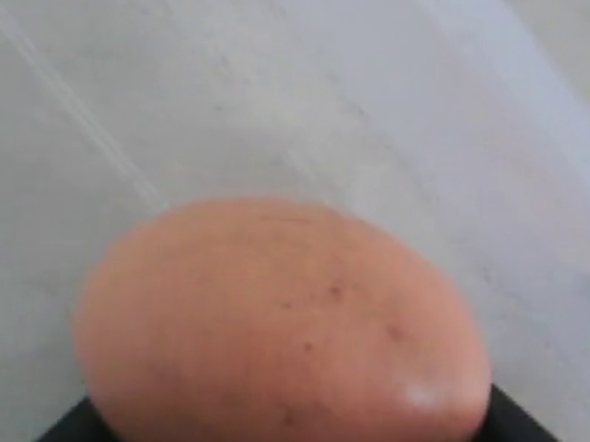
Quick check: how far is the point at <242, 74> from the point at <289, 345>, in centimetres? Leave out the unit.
5.7
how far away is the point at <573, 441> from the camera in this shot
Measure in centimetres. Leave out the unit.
12.8
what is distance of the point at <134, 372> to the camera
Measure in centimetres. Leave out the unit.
8.8
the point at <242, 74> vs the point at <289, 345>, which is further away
point at <242, 74>
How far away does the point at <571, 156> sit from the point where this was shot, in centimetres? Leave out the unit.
12.8
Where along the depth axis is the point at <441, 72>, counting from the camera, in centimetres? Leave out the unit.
12.6
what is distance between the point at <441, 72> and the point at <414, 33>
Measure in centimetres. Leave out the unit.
0.8
